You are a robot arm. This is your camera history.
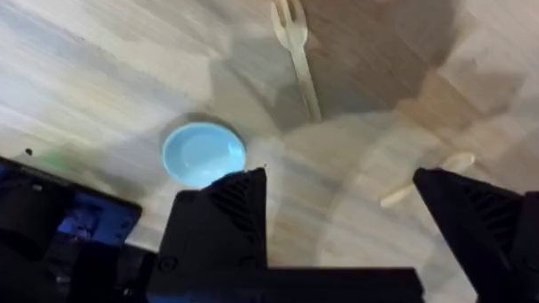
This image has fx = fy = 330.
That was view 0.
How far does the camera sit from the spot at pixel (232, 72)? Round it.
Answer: 27 centimeters
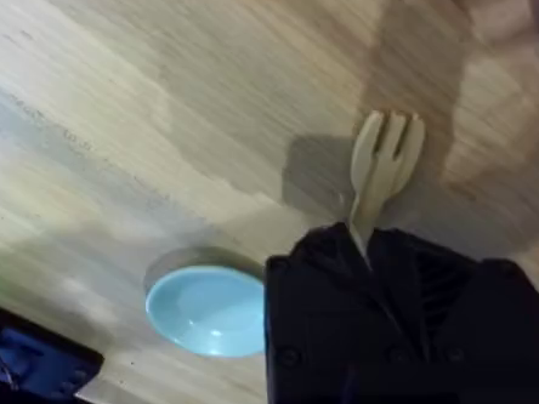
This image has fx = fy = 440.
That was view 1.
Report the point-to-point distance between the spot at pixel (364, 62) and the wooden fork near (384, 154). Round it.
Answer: 5 centimeters
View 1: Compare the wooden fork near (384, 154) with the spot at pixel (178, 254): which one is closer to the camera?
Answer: the wooden fork near (384, 154)
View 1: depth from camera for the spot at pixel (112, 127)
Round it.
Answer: 19 centimeters
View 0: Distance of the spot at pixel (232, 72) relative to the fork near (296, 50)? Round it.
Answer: 6 centimeters
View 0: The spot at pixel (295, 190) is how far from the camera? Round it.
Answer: 37 centimeters
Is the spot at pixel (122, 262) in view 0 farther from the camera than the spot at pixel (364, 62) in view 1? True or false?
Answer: true
